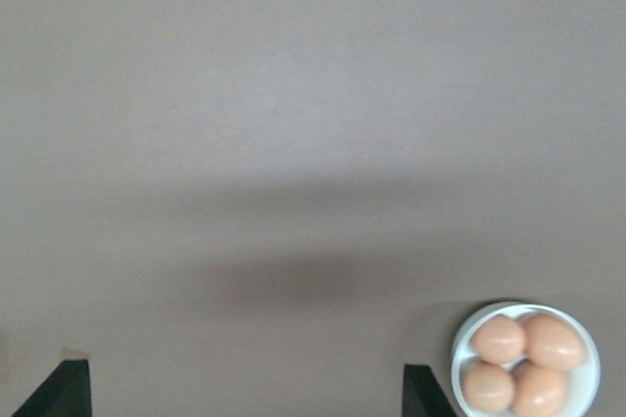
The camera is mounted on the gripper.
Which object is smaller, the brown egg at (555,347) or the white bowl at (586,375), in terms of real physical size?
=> brown egg
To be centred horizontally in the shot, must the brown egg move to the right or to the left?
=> left
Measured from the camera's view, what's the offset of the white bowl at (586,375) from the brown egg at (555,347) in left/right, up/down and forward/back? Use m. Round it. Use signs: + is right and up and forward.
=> (+0.03, -0.03, +0.01)
